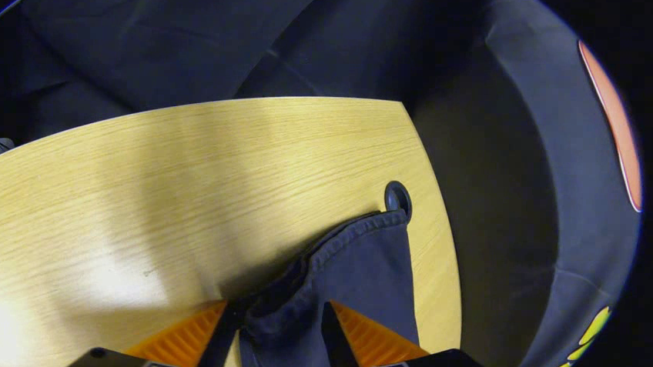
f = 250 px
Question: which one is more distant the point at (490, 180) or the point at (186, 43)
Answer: The point at (186, 43)

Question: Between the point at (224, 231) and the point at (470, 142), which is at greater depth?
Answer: The point at (470, 142)

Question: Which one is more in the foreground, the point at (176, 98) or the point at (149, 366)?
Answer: The point at (149, 366)

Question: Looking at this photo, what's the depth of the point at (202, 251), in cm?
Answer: 13.7 centimeters

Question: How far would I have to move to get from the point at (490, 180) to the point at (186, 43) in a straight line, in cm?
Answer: 64.9 centimeters

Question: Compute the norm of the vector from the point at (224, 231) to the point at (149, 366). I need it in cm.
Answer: 11.3 centimeters

